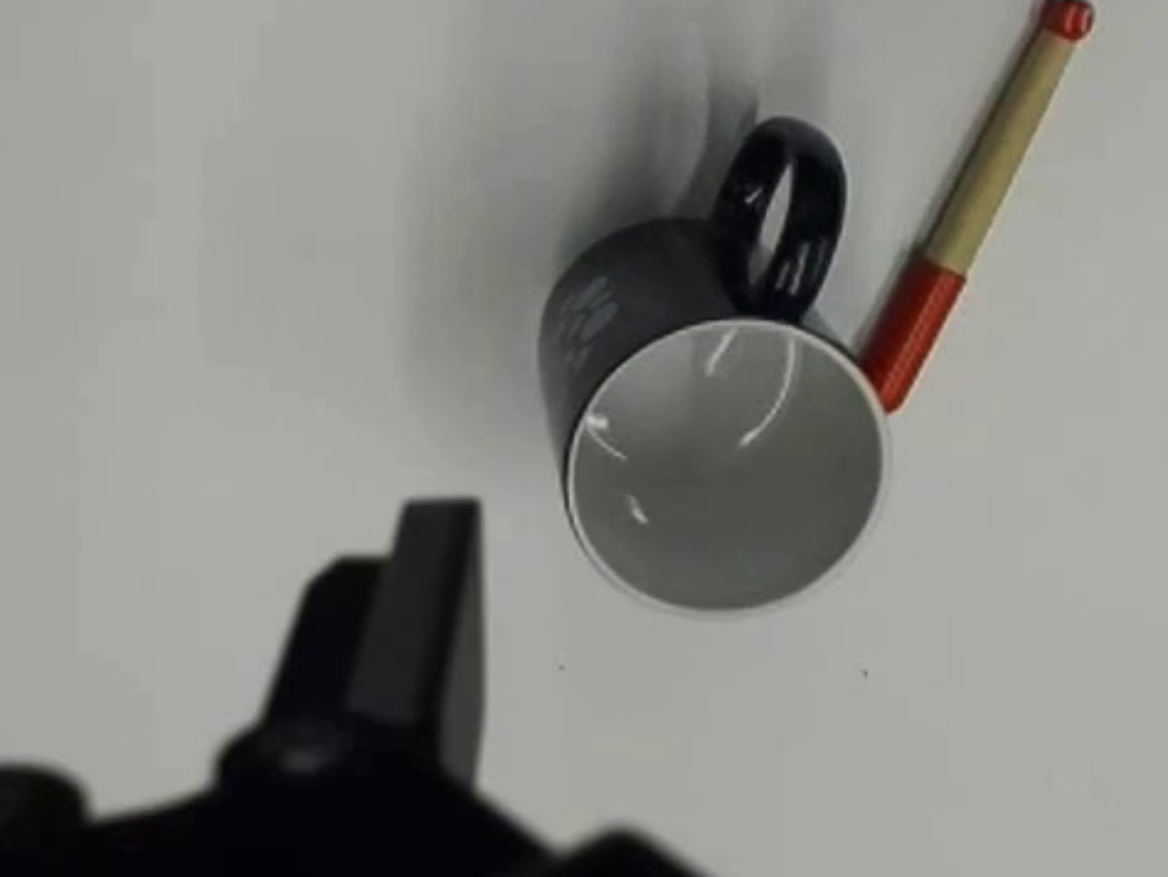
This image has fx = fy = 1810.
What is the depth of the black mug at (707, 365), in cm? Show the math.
Physical size ≈ 11.5 cm
Endpoints: (684, 218), (746, 610)
Size in pixels = √((746 - 684)² + (610 - 218)²) = 397 px
Distance = focal length · physical size / size in pixels = 1810 · 11.5 / 397 = 52.4 cm
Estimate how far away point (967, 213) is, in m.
0.546
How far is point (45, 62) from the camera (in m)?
0.516
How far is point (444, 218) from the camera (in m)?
0.540
